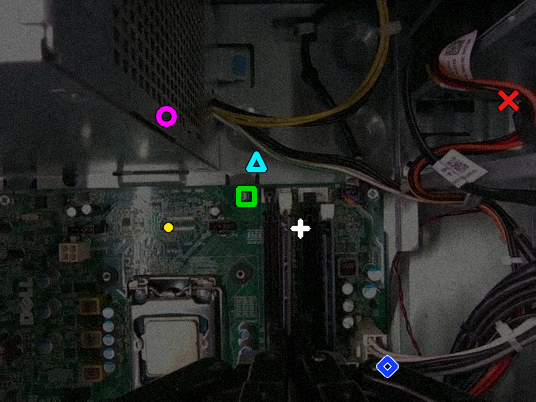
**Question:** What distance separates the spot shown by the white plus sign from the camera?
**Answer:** 6.8in, roughly.

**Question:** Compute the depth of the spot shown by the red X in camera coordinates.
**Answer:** Roughly 7.4in from the viewpoint.

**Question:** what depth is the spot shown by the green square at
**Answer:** Somewhere near 7.2in.

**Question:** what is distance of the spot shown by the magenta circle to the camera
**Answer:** It's 3.7in away.

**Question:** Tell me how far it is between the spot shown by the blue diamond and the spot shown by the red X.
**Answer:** Straight line: 6.9in.

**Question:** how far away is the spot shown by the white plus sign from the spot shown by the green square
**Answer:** I'd say 1.4in.

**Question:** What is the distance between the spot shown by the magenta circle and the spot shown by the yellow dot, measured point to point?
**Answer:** They're about 3.9in apart.

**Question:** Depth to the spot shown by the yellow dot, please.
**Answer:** Close to 7.3in.

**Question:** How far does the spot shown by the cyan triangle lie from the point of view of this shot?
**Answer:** The camera is 7.6in from the spot shown by the cyan triangle.

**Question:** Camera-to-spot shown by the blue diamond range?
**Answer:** It's 3.8in away.

